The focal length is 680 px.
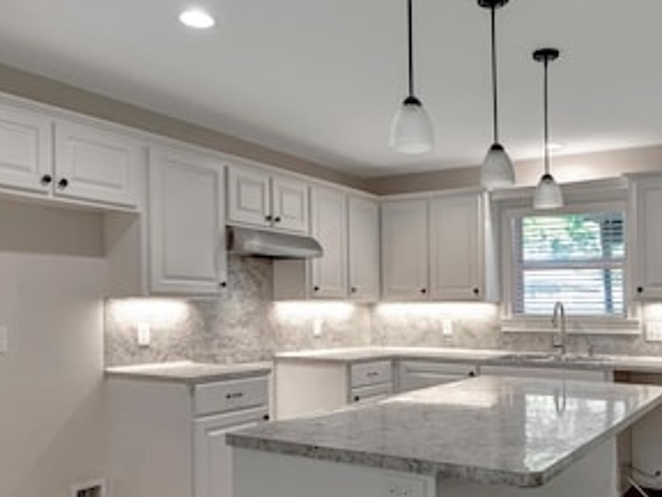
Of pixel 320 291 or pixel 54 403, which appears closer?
pixel 54 403

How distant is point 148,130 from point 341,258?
5.43ft

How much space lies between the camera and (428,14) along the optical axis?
2.57m

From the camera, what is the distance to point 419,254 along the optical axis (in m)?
5.20

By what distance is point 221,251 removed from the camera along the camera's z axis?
4.07 m

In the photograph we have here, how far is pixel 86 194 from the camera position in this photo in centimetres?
344

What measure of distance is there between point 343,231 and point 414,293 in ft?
2.42

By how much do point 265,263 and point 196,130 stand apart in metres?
0.99

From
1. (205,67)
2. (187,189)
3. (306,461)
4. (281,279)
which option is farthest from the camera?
(281,279)

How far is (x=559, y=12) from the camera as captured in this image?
8.26 ft

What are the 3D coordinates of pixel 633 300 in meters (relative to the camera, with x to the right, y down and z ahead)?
(2.02, 0.35, 4.31)

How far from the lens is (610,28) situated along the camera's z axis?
2649 millimetres

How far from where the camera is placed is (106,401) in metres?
3.74

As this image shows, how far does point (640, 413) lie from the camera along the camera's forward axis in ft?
7.14

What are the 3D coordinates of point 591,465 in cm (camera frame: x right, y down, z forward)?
(104, 87, 255)

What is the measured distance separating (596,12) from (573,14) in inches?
3.3

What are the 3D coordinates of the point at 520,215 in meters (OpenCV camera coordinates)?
(1.43, -0.24, 4.98)

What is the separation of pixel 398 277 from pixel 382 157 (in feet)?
3.10

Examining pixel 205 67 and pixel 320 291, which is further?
pixel 320 291

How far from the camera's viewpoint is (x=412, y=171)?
550 centimetres

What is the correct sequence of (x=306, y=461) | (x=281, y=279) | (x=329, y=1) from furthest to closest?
(x=281, y=279)
(x=329, y=1)
(x=306, y=461)

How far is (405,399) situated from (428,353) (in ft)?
7.72

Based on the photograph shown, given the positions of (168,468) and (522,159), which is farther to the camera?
(522,159)
